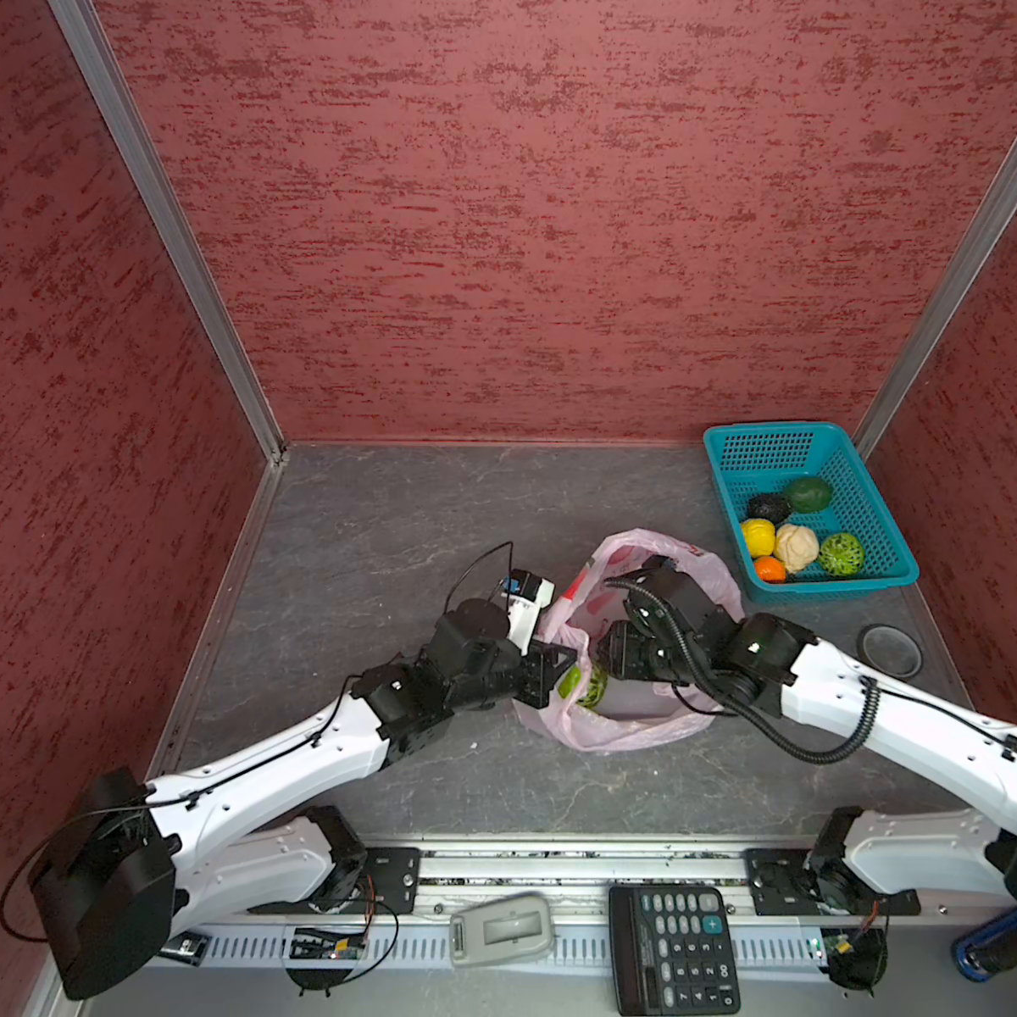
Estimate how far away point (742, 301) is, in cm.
102.1
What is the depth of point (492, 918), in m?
0.703
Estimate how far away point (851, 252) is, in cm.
96.1
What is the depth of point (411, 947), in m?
0.714
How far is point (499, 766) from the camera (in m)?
0.843
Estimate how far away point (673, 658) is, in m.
0.645
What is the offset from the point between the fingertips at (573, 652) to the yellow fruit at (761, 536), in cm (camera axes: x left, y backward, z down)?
-32.9, -25.6, -13.4
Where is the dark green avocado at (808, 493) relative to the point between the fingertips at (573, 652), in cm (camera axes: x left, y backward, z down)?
-43.7, -32.3, -20.6
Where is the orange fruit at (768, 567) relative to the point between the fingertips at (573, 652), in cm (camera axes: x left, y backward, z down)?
-32.7, -22.0, -8.5
